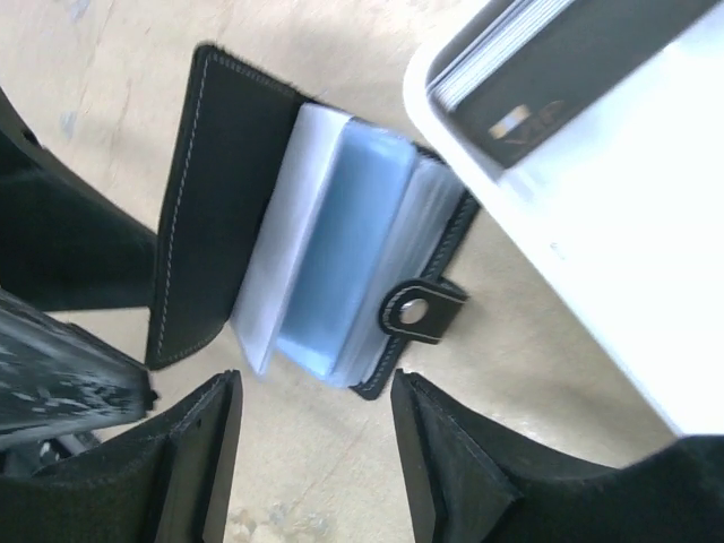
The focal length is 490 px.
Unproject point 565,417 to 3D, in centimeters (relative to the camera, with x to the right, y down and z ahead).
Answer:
(7.2, 5.3, 18.1)

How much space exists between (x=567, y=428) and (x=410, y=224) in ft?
0.302

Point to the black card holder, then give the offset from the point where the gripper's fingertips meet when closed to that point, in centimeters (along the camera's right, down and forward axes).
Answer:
(209, 215), offset (-3.5, -5.6, 0.9)

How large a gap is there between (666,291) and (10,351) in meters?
0.188

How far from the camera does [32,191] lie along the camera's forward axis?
6.34 inches

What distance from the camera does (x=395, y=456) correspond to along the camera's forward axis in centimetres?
21.0

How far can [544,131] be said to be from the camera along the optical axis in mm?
168

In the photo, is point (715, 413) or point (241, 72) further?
point (715, 413)

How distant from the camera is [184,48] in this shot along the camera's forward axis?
254 millimetres

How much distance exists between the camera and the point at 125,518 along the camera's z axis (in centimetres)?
6.6

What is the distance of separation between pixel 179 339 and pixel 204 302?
0.051 ft

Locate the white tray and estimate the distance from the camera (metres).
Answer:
(651, 260), 0.168 metres

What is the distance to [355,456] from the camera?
0.715 ft

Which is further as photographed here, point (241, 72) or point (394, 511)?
point (394, 511)

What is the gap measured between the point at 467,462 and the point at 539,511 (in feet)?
0.095

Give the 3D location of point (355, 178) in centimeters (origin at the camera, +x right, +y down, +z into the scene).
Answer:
(-0.3, -3.4, 17.7)

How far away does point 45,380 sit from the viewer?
105 mm

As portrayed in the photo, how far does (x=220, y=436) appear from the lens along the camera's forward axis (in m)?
0.121

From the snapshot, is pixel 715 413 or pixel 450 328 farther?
pixel 450 328
